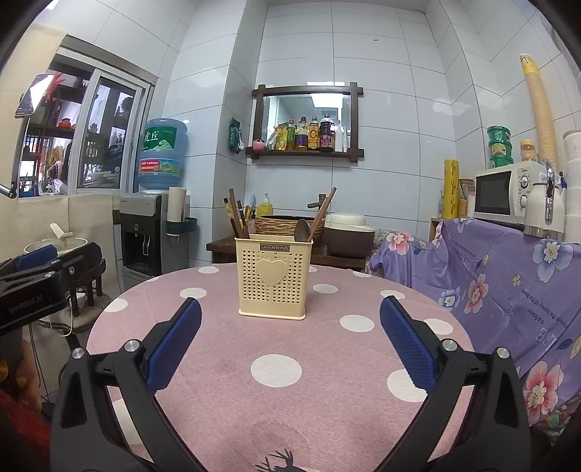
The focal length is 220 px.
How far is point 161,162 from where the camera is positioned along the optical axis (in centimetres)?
96.2

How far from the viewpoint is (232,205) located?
0.41m

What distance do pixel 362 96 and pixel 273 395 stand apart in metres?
1.64

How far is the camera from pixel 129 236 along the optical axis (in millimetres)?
1000

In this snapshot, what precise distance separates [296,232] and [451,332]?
0.38 m

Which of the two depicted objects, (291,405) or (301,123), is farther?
(301,123)

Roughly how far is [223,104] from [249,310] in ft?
3.78

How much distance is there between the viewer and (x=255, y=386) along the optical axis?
229 mm

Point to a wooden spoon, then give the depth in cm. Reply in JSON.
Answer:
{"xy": [303, 230], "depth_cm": 42.9}

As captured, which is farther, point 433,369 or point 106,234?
point 106,234

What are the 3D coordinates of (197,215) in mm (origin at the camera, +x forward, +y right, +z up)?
(1182, -523, 108)

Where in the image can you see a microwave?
(503, 194)

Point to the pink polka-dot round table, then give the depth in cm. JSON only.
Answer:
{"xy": [283, 365], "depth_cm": 27.6}

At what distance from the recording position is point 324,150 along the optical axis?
4.192 ft

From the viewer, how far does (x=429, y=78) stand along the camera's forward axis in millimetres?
1108

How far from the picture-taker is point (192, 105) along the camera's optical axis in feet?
3.65

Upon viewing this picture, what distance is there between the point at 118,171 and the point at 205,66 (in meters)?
0.86

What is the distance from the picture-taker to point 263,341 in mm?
335

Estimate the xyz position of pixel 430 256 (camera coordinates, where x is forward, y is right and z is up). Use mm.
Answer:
(880, 645, -99)

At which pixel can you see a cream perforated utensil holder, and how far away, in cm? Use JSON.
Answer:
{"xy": [274, 277], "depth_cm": 40.6}

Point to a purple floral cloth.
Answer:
(509, 276)
